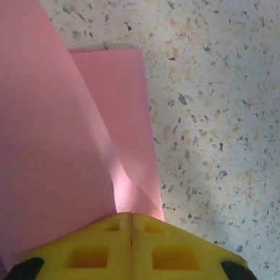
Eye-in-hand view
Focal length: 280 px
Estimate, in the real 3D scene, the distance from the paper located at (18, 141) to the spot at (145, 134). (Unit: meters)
0.042 m
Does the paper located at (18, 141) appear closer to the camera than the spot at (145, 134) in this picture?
yes
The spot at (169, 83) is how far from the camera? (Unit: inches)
4.2 in
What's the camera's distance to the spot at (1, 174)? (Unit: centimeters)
7.0 cm
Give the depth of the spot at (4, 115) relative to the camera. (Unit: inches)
2.7 in
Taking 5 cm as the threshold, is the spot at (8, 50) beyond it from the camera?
yes
